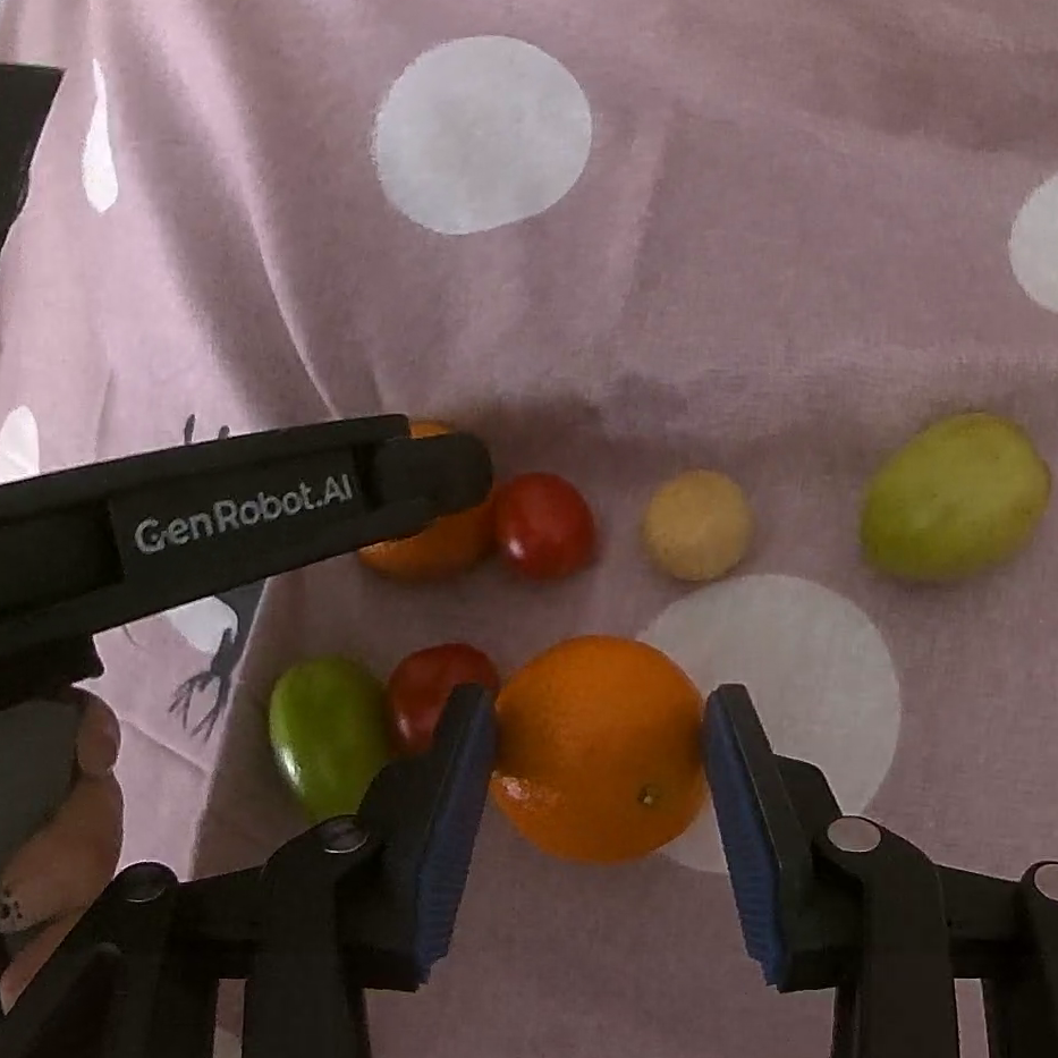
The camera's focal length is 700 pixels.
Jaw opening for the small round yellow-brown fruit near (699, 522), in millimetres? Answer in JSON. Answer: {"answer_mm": 25}
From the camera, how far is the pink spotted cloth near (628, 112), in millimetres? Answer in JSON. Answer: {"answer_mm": 186}
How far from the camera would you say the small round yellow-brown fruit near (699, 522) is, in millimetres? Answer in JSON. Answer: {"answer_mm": 157}
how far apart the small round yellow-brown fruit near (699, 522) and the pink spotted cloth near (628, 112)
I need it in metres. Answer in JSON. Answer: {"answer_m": 0.128}
